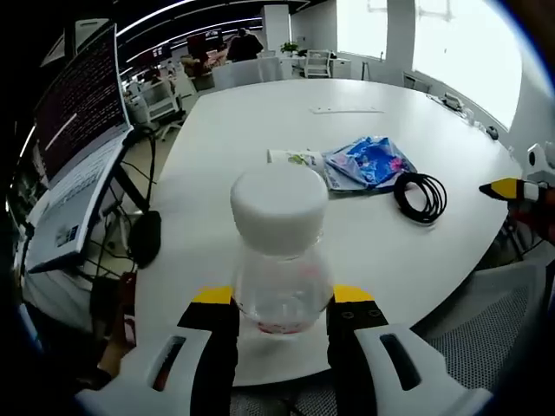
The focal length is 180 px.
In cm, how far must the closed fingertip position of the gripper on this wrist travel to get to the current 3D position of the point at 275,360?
11.5

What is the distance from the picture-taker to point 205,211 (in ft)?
0.923

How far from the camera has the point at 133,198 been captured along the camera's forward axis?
0.388 m

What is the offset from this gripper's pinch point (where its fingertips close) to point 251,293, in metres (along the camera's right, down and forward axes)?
(-0.012, -0.011, -0.048)

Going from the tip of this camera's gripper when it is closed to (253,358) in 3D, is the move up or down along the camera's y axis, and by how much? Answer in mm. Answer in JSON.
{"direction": "down", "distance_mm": 113}

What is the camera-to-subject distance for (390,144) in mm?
314

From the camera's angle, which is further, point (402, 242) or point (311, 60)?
point (311, 60)

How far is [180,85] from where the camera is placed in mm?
2845

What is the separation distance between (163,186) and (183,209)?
106 mm

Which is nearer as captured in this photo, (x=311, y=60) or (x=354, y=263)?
(x=354, y=263)

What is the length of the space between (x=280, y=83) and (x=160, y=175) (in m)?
0.796

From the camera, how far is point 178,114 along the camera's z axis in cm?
217.9

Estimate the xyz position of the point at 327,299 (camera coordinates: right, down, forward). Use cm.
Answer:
(2.3, 4.9, 8.6)

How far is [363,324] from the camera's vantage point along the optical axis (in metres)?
0.062

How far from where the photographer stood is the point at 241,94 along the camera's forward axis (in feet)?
2.362

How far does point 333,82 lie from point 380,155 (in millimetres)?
800

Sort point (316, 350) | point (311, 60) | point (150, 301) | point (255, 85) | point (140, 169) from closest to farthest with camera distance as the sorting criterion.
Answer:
1. point (316, 350)
2. point (150, 301)
3. point (255, 85)
4. point (140, 169)
5. point (311, 60)

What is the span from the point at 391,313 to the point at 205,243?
26.4cm

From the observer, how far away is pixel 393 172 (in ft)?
0.988

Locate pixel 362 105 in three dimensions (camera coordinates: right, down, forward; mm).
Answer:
(305, -391, 582)

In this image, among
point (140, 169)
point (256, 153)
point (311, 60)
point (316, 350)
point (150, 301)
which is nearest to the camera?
point (316, 350)

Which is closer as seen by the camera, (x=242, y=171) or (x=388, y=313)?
(x=388, y=313)

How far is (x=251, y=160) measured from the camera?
363mm

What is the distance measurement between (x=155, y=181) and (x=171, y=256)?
1.786 m

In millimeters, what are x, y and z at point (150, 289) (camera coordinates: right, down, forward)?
(-191, 120, 192)

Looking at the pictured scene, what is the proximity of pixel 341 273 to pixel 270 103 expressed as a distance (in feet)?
2.009

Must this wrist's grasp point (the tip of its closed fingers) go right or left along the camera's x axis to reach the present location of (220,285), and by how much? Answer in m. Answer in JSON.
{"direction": "left", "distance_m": 0.075}
